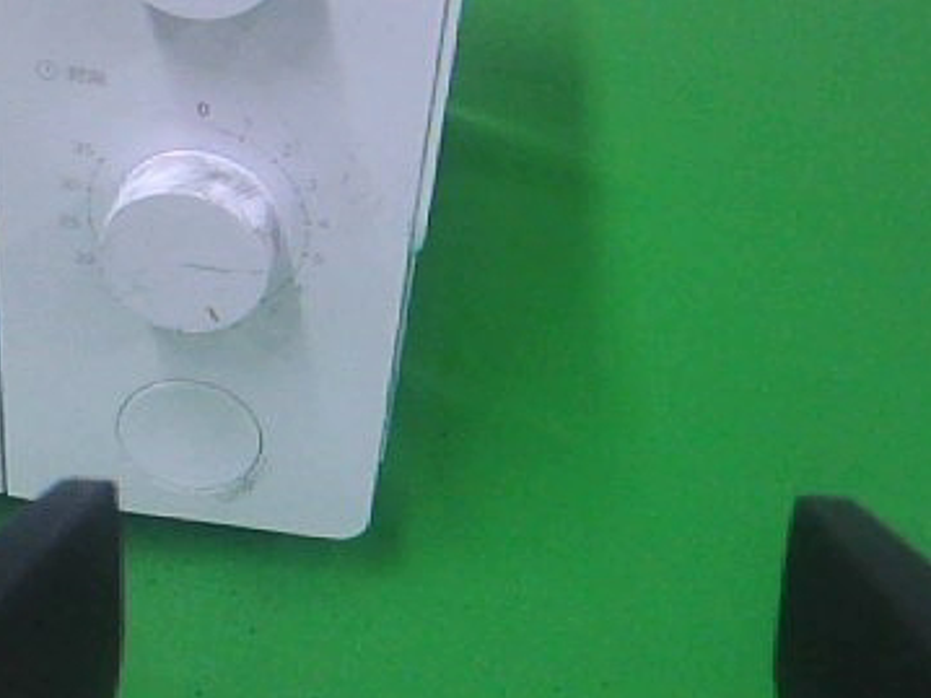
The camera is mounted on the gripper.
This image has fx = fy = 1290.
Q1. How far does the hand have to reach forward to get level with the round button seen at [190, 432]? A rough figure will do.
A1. 18 centimeters

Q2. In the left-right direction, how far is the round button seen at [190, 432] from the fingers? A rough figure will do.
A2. 6 centimeters to the left

